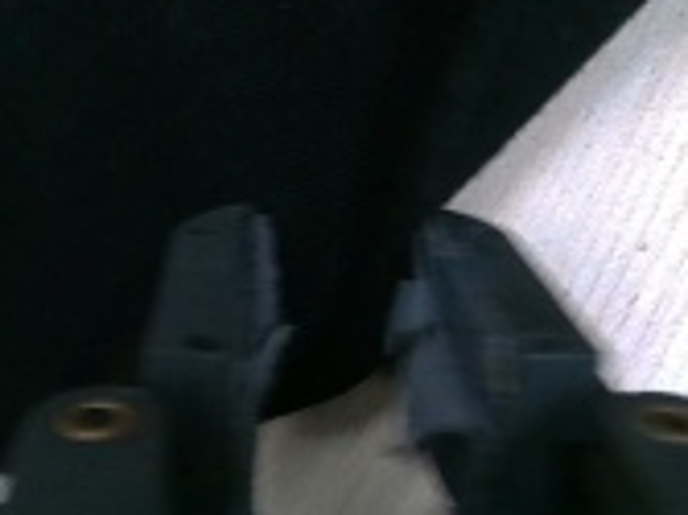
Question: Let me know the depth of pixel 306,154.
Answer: Approximately 101 mm.

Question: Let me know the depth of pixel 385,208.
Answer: Approximately 100 mm.

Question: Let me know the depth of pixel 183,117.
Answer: Approximately 102 mm.

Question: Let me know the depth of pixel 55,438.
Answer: Approximately 68 mm.

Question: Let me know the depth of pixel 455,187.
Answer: Approximately 101 mm.

